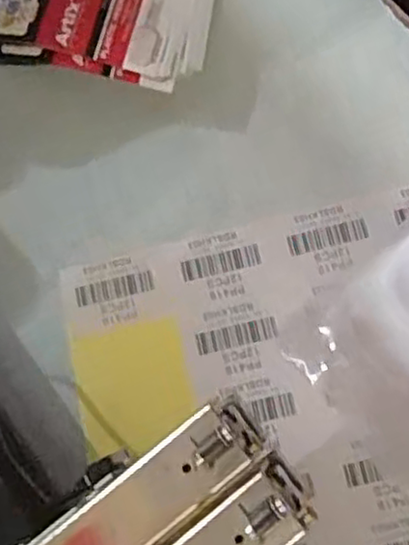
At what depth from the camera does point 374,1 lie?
0.374m

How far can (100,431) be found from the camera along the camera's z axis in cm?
36.0

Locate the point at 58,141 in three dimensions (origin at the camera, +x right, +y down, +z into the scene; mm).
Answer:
(-85, -77, 392)

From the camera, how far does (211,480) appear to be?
0.241 m

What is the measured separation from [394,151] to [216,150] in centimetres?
9.9

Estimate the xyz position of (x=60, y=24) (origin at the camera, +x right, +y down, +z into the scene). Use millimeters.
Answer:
(-76, -129, 346)

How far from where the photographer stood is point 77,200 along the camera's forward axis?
1.268 feet

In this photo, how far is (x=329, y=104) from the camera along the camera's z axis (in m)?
0.371

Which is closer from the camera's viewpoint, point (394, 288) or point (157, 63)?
point (394, 288)

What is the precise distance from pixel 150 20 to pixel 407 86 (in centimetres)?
14.8

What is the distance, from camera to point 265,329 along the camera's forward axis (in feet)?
1.185

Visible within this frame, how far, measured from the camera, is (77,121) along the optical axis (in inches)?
15.34

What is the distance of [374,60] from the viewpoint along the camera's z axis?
1.214 ft

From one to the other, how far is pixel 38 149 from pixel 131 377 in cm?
14.2

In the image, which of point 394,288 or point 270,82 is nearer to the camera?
point 394,288

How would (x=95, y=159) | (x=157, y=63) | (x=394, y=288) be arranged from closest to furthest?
(x=394, y=288), (x=157, y=63), (x=95, y=159)

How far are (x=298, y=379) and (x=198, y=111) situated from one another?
0.158 metres

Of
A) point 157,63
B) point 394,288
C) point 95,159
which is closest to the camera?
point 394,288

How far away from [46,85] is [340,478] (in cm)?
27.0

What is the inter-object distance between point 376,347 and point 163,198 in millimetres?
152

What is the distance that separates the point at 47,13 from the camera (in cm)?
34.7

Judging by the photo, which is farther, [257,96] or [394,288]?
[257,96]

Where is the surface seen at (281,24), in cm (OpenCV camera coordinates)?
(4.5, -14.5, 38.0)
